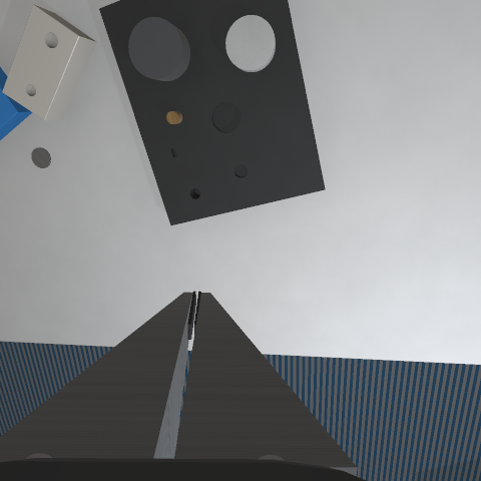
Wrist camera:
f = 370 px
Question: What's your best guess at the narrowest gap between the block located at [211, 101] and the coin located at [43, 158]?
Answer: 0.124 meters

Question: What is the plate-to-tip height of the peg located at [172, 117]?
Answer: 0.015 meters

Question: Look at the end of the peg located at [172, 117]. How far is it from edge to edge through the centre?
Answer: 0.012 meters

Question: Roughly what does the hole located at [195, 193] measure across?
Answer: 0.011 meters

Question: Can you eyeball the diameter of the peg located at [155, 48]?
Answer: 0.049 meters

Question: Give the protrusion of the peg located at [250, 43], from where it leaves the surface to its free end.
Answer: 0.018 meters

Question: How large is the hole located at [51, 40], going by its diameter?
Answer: 0.014 meters

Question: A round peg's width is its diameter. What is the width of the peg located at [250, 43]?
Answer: 0.043 meters

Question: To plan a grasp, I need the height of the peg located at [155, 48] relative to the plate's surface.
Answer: 0.030 meters

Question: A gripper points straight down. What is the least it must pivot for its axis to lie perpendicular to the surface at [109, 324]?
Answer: 0°

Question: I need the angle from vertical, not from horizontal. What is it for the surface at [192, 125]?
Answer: 90°

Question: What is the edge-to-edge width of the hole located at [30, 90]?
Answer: 0.011 meters

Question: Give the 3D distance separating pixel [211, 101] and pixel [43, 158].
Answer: 0.214 meters

